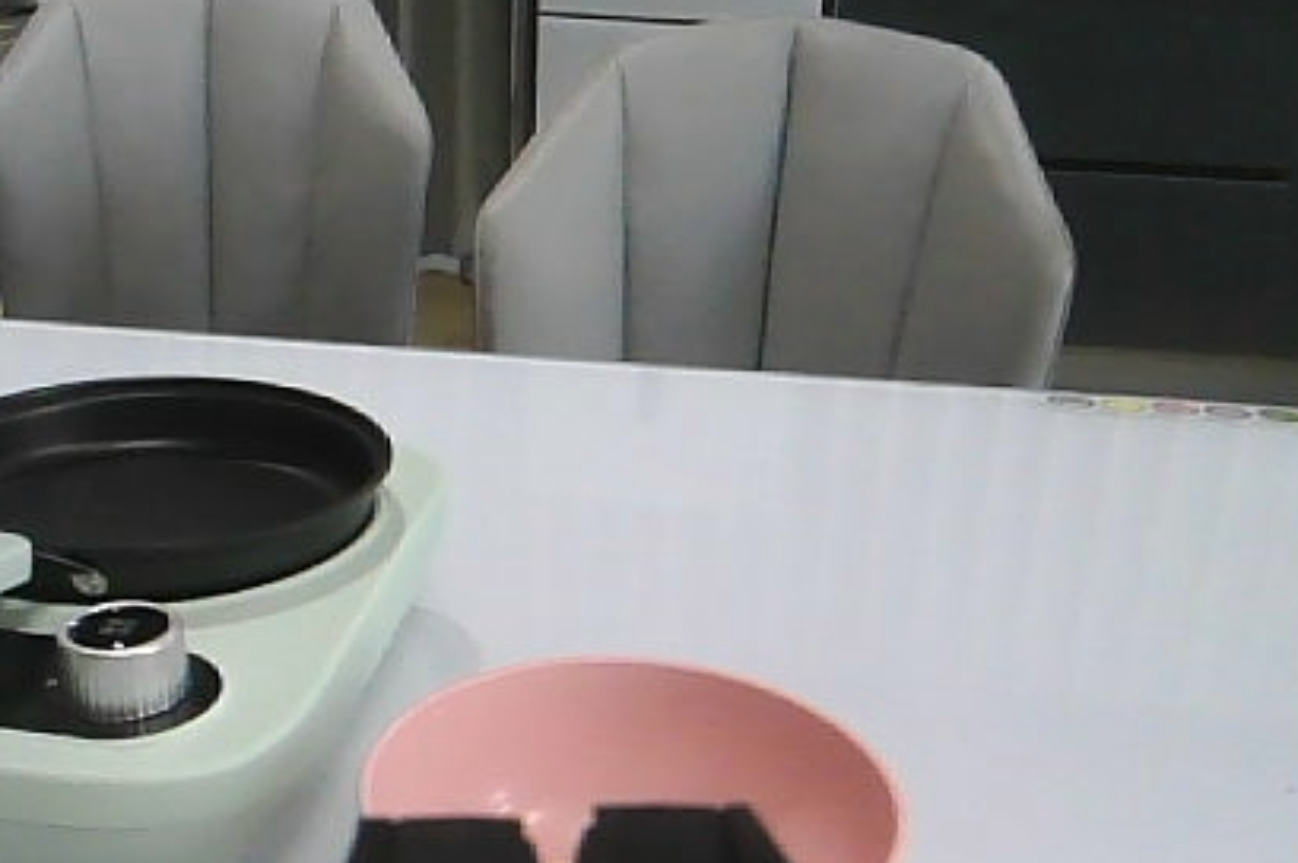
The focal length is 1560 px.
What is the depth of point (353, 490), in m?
0.546
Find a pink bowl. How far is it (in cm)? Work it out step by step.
Location: (541, 744)
Endpoints: (363, 774), (896, 791)
Size in pixels = √((896 - 363)² + (791 - 774)²) = 533 px
Actual size ≈ 13.2 cm
Depth = focal length × actual size / size in pixels = 1560 × 13.2 / 533 = 38.6 cm
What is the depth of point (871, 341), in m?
1.305
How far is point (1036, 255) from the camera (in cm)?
118.9
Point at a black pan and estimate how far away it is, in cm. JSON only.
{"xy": [153, 490], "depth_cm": 55.7}
